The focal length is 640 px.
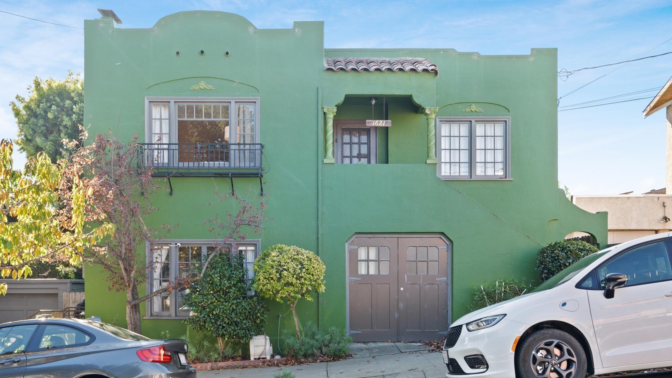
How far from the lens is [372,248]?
44.4ft

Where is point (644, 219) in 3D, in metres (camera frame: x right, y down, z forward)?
(8.83, 0.87, 18.32)

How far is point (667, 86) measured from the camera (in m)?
21.4

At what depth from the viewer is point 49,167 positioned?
892cm

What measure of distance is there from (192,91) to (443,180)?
5.66 meters

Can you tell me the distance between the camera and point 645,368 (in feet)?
23.2

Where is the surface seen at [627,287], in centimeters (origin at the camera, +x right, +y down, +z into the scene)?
(324, 110, 713)

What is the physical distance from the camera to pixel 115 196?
11.7 metres

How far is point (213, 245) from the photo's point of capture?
13000mm

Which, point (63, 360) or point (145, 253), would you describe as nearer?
point (63, 360)

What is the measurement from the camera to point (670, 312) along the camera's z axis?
702 cm

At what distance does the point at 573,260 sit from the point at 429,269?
2.88 meters

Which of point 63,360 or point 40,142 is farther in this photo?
point 40,142

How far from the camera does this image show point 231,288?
12.0 meters

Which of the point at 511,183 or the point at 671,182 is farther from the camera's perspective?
the point at 671,182

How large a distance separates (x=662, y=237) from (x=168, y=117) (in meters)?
9.69

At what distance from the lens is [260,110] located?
530 inches

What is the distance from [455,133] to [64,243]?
8.45 meters

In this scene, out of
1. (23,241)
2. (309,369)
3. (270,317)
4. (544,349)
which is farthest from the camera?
(270,317)

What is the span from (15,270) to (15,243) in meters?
1.27

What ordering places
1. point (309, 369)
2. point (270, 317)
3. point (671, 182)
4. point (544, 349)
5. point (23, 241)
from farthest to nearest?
point (671, 182) → point (270, 317) → point (309, 369) → point (23, 241) → point (544, 349)

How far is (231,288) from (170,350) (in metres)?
4.41

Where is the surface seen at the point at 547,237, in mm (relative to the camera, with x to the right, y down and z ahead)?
(4540, 1047, 13725)
